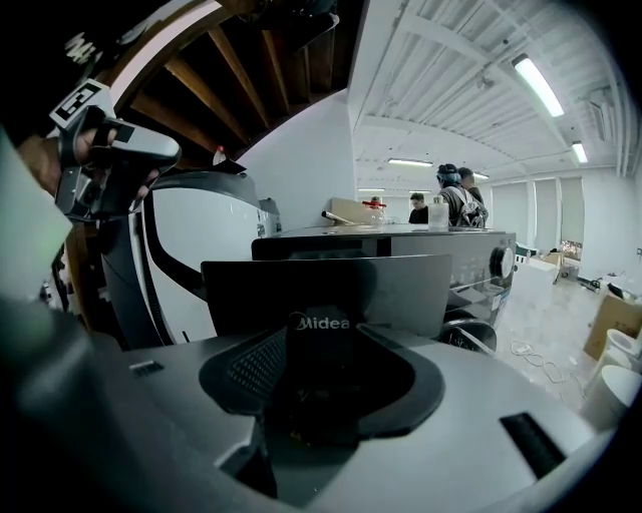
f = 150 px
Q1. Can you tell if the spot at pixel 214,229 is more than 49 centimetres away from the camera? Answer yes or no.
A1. No

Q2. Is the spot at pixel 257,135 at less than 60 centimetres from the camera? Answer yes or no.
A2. No

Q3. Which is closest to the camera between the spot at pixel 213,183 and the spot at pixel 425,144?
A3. the spot at pixel 213,183

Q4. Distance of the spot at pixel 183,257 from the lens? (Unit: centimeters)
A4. Roughly 31.9 centimetres from the viewpoint.

